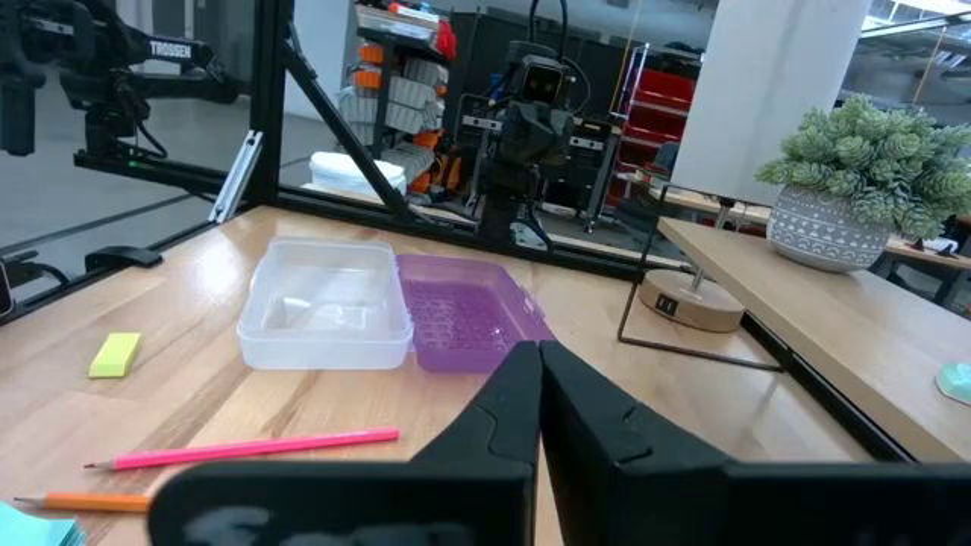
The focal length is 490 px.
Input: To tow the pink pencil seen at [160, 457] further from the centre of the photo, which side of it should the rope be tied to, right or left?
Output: Left
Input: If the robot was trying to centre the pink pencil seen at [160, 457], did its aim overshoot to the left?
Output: No
